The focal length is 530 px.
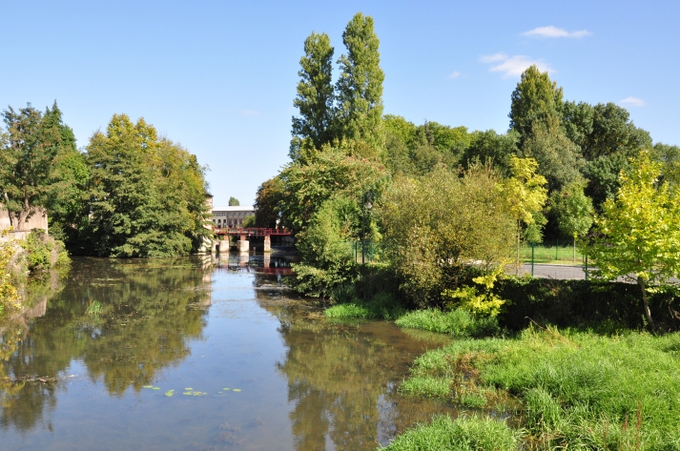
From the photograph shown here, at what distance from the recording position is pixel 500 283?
18.0m

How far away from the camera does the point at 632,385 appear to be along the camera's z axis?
30.9ft

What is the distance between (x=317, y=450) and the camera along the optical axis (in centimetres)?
907

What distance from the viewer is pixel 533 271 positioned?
71.3 feet

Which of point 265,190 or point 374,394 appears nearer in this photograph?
point 374,394

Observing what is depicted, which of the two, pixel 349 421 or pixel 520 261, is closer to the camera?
pixel 349 421

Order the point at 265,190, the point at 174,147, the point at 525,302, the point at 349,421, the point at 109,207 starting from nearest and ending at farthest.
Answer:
the point at 349,421 → the point at 525,302 → the point at 109,207 → the point at 174,147 → the point at 265,190

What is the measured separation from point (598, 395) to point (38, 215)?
42869mm

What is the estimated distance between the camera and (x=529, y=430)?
9119 millimetres

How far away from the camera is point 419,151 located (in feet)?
183

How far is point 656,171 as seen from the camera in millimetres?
14016

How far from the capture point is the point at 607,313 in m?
15.1

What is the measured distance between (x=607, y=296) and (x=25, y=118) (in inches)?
1469

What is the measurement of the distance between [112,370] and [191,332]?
480cm

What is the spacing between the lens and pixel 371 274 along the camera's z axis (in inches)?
907

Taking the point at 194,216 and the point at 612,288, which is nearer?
the point at 612,288

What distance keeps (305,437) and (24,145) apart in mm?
34862

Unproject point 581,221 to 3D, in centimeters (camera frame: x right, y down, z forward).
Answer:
(1375, -22, 2999)

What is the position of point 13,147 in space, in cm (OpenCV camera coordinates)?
(-2202, -528, 3559)

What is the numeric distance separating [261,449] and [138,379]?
525 cm

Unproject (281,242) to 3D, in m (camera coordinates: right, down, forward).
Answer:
(-8.57, 2.53, 77.63)

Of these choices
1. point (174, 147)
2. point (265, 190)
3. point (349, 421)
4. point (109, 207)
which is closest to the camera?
point (349, 421)

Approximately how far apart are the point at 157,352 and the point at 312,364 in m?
4.68
